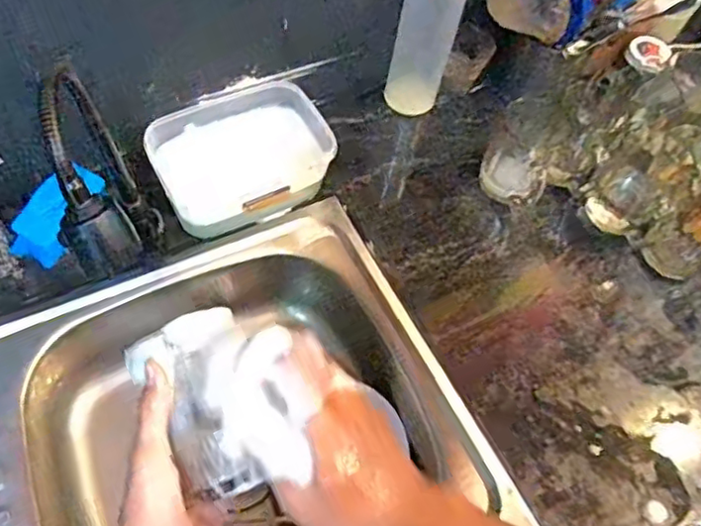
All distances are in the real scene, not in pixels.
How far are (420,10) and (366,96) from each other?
0.404ft

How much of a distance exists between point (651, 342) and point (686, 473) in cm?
13.1

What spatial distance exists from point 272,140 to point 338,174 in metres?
0.095

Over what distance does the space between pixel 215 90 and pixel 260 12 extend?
0.105m

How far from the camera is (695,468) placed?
2.182ft

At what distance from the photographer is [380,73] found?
0.793 meters

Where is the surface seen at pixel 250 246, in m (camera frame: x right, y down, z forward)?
(-0.121, -0.021, 0.738)

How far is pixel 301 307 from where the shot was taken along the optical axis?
0.771 m

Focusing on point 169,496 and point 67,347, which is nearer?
point 169,496

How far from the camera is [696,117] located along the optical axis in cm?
78.9

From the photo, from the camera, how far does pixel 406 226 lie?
0.765 metres

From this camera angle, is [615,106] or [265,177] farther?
[615,106]

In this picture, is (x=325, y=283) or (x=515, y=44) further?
(x=515, y=44)

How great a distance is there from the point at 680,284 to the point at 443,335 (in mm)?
289

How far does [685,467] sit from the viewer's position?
0.665m

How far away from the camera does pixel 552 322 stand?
0.719 meters

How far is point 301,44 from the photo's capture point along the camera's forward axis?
0.734 m

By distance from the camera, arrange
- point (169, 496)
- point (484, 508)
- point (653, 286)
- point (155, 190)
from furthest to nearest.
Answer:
1. point (653, 286)
2. point (155, 190)
3. point (484, 508)
4. point (169, 496)

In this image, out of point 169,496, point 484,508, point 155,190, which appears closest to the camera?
point 169,496

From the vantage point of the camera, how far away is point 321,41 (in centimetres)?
74.0

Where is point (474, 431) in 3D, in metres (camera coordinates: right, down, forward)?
(0.117, 0.161, 0.644)

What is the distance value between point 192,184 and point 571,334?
1.450ft

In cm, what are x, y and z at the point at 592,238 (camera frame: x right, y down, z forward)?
(28.8, -3.3, 79.7)
